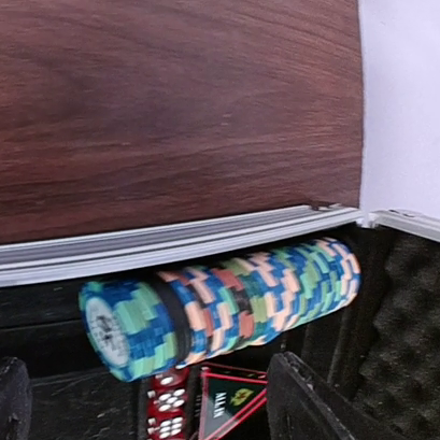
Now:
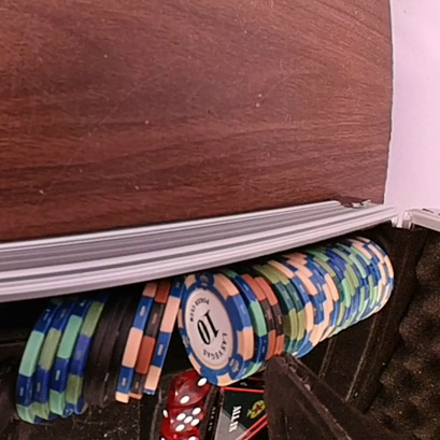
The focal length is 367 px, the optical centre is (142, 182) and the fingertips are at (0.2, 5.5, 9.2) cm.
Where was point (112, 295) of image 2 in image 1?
[99, 283]
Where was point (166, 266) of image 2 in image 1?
[141, 258]
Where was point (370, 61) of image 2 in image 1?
[338, 75]
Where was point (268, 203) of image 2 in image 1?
[238, 209]
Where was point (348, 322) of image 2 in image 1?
[312, 312]
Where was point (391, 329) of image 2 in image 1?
[364, 323]
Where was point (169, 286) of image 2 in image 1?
[146, 277]
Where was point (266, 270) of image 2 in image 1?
[230, 265]
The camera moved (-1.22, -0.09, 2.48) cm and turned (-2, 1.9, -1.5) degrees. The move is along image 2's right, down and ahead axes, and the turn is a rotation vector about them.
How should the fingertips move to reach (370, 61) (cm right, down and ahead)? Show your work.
Same point in image 1: (338, 75)
Lens distortion: too large to triangulate
Estimated depth ≈ 16.4 cm
Right of the camera ≈ 12.3 cm
Down from the camera ≈ -6.5 cm
From the fingertips = (right, down, depth) − fingertips = (12.3, -6.5, 16.4) − (0.2, 5.5, 9.2) = (12.1, -12.0, 7.2) cm
Would closing now pinch that exact spot? no
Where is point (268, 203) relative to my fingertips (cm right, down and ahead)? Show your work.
Same point in image 1: (238, 209)
Lens distortion: small
Corrected for the turn = (238, 209) rotated by (2, -1.9, 1.5) degrees = (224, 198)
Parallax in x = 224 − 268 = -44 px
Pixels from centre = 224 − 142 = 82 px
Depth = (focal length × move right − pixels from centre × move ahead) / parallax = (367 × (-1.22) − 82 × 2.48) / (-44) = (-447.74 − 203.36) / (-44) = -651.1 / (-44) = 14.8 cm
Right of the camera ≈ 5.3 cm
Down from the camera ≈ 0.9 cm
From the fingertips = (right, down, depth) − fingertips = (5.3, 0.9, 14.8) − (0.2, 5.5, 9.2) = (5.1, -4.6, 5.6) cm
Would closing now pinch that exact spot? no
